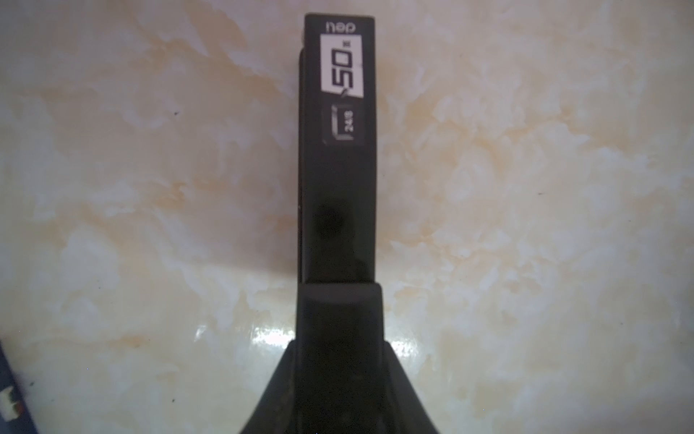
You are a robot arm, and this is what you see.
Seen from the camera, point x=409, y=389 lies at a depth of 6.8 cm.
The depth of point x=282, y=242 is 12.2 cm.
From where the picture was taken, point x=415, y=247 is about 13.1 cm away.
